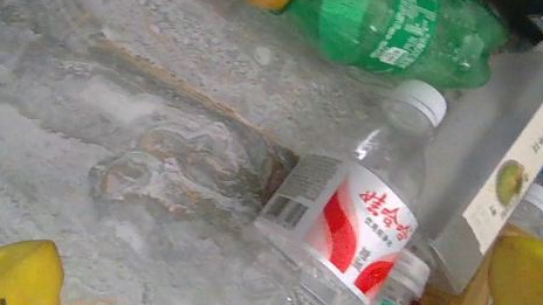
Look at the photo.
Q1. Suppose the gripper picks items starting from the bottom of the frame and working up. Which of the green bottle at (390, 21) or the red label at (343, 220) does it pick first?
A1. the red label

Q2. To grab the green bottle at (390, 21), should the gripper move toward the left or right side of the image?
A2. right

